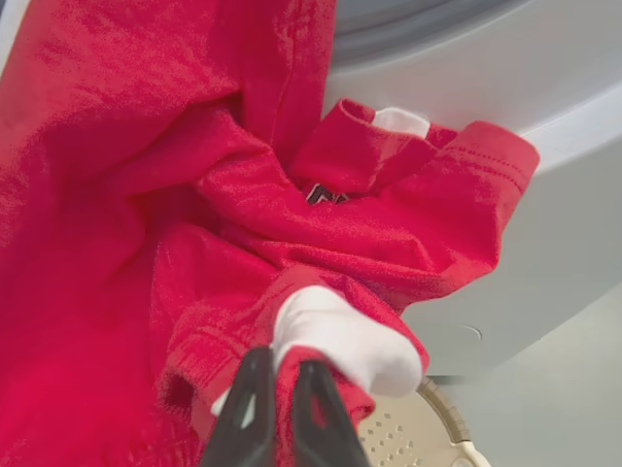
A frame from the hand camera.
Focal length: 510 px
1. Between the spot at (x=383, y=446) and the spot at (x=251, y=203), which is at greater depth?
The spot at (x=383, y=446)
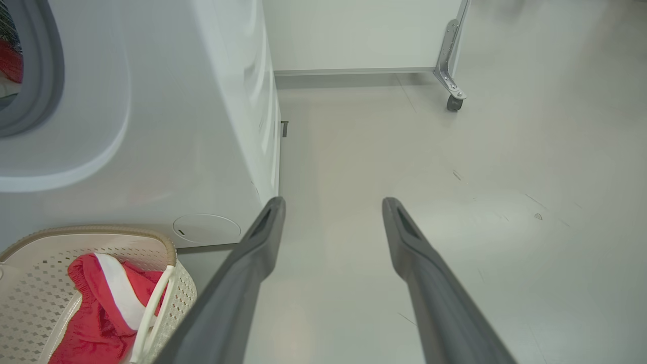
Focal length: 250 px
2. Between the spot at (x=542, y=302) and the caster wheel at (x=454, y=102), which is at greater depth?
The caster wheel at (x=454, y=102)
